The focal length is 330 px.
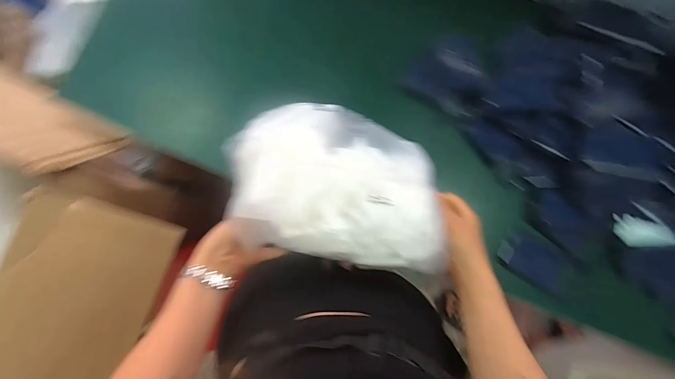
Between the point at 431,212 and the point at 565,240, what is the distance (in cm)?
34.4

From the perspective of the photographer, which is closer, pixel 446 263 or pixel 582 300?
pixel 446 263

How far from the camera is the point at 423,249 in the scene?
414 mm

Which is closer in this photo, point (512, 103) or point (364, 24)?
point (512, 103)

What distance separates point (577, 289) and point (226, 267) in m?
0.623

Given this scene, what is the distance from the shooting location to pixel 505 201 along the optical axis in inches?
23.93

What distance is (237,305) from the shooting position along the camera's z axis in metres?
0.534

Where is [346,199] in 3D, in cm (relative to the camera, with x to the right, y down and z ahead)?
(1.1, 1.2, 39.5)

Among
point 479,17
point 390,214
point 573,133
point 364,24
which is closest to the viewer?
point 390,214

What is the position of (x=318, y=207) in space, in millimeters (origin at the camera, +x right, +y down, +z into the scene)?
(-22, 21, 392)

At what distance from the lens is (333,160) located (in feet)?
1.313

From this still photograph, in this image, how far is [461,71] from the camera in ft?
2.133

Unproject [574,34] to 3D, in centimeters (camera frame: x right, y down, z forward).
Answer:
(41.4, -27.1, 56.9)

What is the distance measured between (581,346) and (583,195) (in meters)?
0.507

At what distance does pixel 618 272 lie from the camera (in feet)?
1.937

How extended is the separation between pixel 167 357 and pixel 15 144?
556mm

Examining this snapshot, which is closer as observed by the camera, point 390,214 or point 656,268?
point 390,214

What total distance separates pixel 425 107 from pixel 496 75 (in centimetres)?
15.7

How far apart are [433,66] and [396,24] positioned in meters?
0.136

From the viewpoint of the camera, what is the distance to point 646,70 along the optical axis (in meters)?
0.567

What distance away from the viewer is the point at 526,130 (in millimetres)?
582

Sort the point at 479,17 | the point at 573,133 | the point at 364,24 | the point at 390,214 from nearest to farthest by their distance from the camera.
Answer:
the point at 390,214 < the point at 573,133 < the point at 479,17 < the point at 364,24

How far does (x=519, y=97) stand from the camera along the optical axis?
57.3cm
